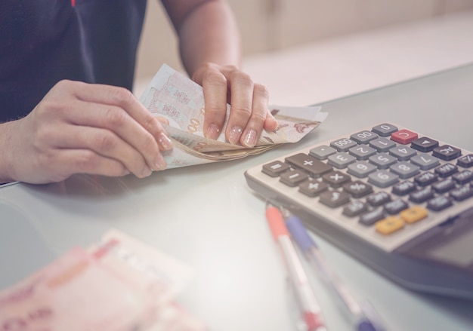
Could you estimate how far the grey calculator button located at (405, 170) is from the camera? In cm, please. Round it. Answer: 46 centimeters
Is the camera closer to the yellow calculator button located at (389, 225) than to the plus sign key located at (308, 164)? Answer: Yes
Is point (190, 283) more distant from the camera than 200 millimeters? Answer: Yes
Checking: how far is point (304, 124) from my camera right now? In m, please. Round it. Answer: 0.57 meters
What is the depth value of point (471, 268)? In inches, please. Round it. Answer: 15 inches
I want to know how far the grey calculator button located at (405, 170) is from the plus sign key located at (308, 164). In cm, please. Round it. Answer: 6 centimeters
